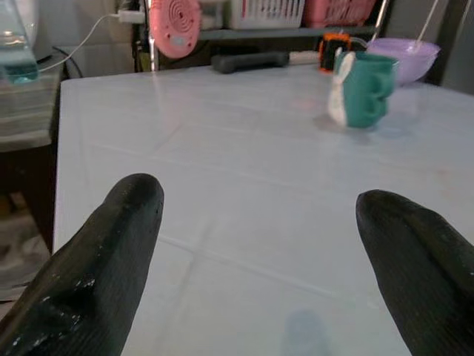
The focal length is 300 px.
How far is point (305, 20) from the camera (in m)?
0.896
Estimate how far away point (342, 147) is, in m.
0.380
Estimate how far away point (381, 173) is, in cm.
32.7
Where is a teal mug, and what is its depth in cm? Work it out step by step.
Position in the image: (364, 76)
Edges: (333, 85), (390, 95)
Size in the image = √((390 − 333)² + (95 − 85)²) = 58 px
Physical size ≈ 7.4 cm
Depth = focal length × physical size / size in the image = 300 × 7.4 / 58 = 38.3 cm
